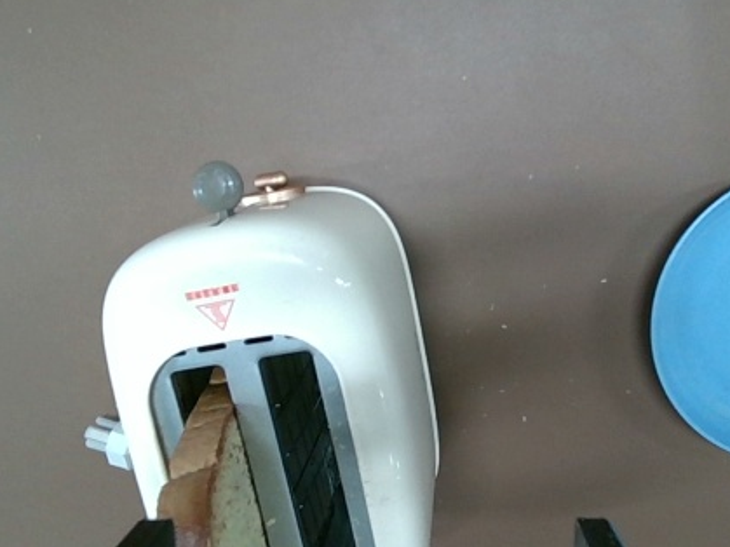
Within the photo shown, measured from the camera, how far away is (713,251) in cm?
41.7

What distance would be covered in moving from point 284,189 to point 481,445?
0.738ft

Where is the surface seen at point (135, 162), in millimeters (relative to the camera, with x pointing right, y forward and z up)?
(-151, 460, 73)

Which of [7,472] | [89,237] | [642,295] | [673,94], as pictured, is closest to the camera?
[673,94]

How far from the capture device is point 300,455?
33.7cm

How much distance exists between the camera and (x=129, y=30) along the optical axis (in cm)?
44.3

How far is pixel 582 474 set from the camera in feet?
1.530

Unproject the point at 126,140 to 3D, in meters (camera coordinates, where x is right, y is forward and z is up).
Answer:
(-0.156, 0.457, 0.088)

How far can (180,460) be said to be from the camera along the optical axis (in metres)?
0.280

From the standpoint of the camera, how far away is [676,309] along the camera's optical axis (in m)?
0.426

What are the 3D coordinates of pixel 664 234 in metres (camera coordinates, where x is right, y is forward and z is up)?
(0.196, 0.426, 0.026)

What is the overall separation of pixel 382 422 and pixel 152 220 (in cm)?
24.4

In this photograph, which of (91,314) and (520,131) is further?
(91,314)

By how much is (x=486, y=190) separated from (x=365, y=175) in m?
0.080

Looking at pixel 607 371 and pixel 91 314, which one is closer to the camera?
pixel 607 371

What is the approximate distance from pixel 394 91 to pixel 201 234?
18.4cm

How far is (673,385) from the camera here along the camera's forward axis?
429 millimetres

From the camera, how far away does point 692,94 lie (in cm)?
40.7

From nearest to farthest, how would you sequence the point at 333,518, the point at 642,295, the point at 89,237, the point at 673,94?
the point at 333,518, the point at 673,94, the point at 642,295, the point at 89,237

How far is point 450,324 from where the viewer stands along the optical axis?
1.496 ft

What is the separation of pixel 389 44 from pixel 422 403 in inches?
8.78

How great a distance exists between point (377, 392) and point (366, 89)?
21.4 centimetres
